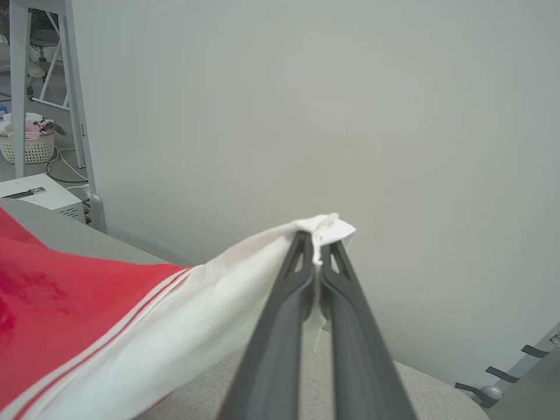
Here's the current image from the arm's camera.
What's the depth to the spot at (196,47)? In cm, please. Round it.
56

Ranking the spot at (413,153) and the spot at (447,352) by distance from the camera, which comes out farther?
spot at (447,352)

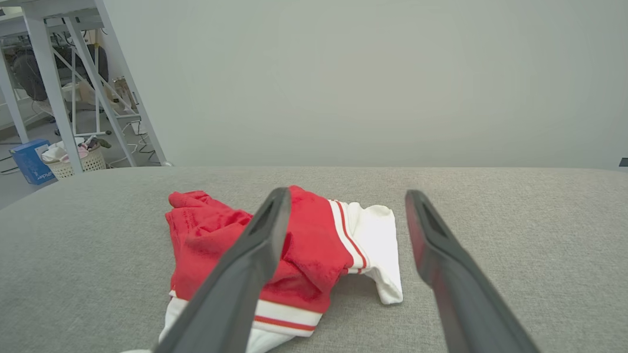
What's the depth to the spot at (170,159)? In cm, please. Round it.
90

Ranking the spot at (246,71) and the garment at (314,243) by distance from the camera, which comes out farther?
spot at (246,71)

